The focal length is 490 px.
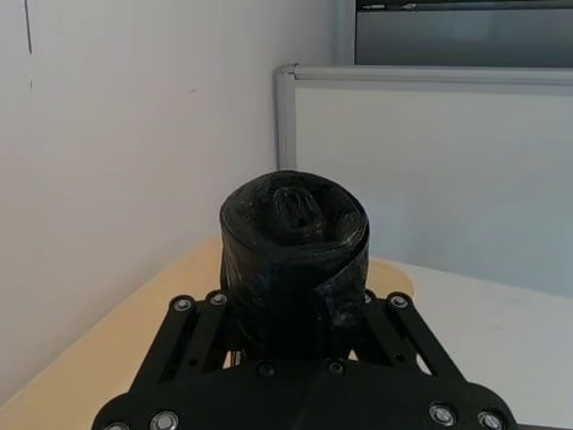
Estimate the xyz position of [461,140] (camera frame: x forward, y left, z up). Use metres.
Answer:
(0.735, -0.265, 0.113)

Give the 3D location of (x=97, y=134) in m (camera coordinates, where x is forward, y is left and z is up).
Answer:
(0.477, 0.187, 0.080)

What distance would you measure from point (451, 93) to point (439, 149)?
8.6cm

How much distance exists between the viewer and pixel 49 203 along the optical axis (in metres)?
0.44

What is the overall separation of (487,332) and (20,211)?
0.48 meters

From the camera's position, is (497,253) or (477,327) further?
(497,253)

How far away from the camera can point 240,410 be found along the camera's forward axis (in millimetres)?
101

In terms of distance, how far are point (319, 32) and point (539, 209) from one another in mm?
522

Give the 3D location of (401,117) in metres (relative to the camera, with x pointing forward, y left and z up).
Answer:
(0.759, -0.179, 0.153)

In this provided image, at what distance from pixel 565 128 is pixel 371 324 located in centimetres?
65.6

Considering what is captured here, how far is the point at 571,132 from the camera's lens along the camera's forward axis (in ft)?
2.19

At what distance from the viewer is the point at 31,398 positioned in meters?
0.36

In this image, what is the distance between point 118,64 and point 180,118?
0.12 meters

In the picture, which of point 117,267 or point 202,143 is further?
point 202,143

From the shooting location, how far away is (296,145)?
858 mm

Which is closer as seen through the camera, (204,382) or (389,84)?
(204,382)

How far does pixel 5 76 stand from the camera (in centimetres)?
38.0

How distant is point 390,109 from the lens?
761 mm

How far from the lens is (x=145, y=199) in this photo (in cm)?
55.9

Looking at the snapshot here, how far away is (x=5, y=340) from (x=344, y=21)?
91.1cm

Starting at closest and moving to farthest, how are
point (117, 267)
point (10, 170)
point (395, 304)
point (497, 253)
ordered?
point (395, 304)
point (10, 170)
point (117, 267)
point (497, 253)

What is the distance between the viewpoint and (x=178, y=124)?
59.5 centimetres

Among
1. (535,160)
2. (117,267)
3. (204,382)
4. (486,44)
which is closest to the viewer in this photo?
(204,382)
